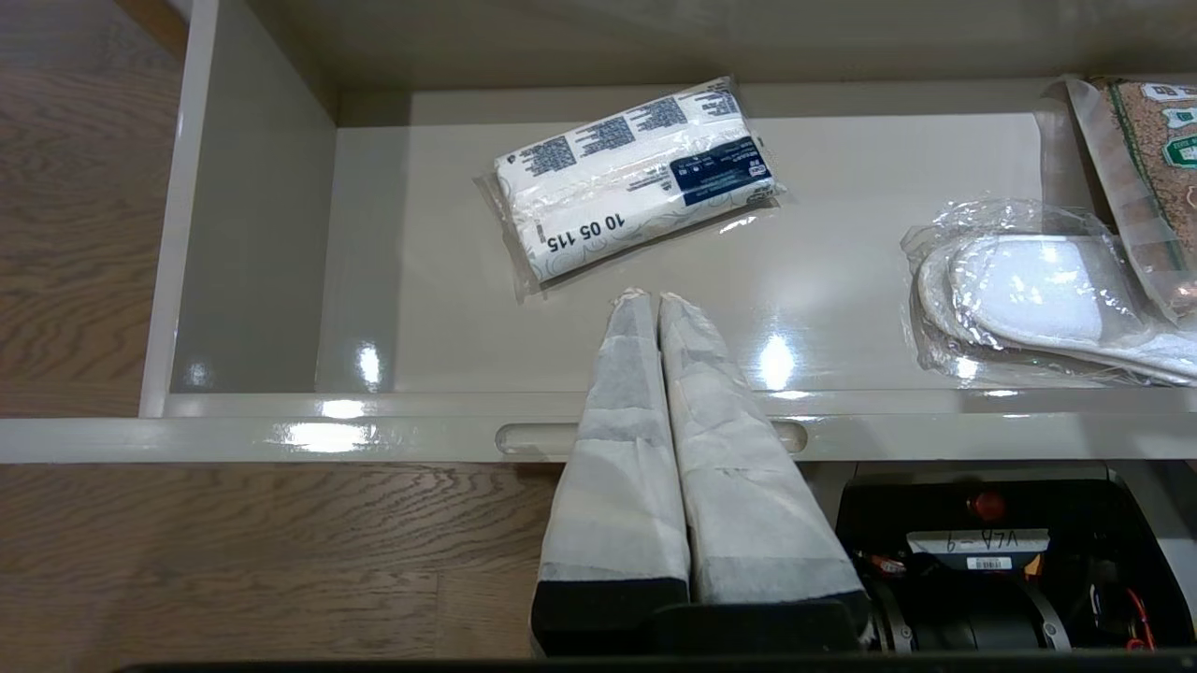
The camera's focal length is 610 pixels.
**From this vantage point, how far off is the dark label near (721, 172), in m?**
Around 0.438 m

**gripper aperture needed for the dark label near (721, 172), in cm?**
Around 3.5 cm

